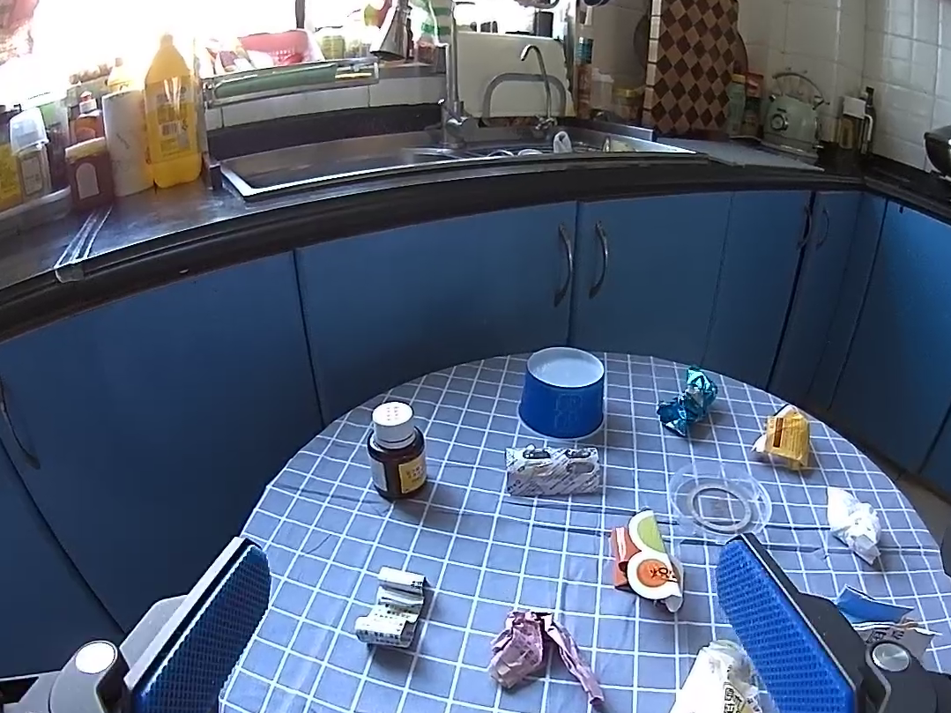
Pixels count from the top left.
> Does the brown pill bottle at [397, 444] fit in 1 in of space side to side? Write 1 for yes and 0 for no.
0
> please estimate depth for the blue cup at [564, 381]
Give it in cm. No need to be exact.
Depth: 48 cm.
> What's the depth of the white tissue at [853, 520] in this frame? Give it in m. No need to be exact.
Maybe 0.36 m.
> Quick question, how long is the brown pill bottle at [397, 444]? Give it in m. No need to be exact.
0.08 m, roughly.
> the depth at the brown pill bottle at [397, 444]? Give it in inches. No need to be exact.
It's about 16 in away.
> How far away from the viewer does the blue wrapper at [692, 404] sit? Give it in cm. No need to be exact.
I'd say 49 cm.
